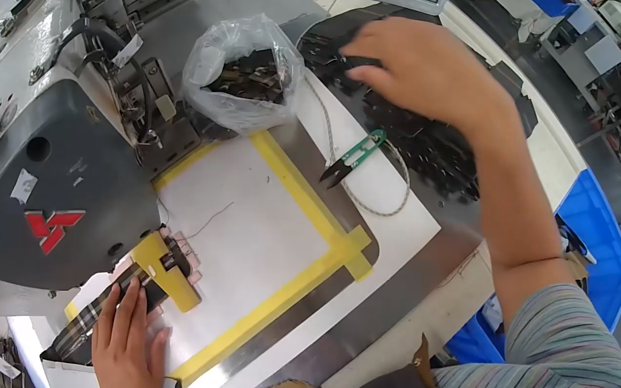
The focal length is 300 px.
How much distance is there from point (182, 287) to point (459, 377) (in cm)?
29.1

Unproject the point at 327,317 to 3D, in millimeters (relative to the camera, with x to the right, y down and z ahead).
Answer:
(16, 132, 304)

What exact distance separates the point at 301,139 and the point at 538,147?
42.5 cm

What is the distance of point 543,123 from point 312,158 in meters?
0.470

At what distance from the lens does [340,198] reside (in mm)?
350

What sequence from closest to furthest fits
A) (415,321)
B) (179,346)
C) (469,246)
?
(179,346) → (415,321) → (469,246)

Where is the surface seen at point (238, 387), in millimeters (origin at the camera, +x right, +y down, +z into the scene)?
(-86, 203, 270)

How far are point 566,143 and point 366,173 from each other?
47.2cm

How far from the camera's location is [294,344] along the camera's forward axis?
29.1cm

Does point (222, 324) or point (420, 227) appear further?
point (420, 227)

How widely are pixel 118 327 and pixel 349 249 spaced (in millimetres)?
272

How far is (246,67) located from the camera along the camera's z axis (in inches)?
15.22

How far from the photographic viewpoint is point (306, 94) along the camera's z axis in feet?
1.284

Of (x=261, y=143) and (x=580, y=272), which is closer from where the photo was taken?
(x=261, y=143)

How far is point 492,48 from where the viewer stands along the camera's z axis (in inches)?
19.63

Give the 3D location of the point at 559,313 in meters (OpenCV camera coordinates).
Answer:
(0.212, 0.094, 0.175)

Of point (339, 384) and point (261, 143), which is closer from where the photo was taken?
point (339, 384)

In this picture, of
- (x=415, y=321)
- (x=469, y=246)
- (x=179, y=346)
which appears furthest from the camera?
(x=469, y=246)

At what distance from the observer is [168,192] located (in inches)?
13.16

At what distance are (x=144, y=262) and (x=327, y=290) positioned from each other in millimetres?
215

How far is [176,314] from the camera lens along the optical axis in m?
0.292

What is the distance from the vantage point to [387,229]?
0.341m

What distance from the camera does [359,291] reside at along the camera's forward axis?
1.036 feet
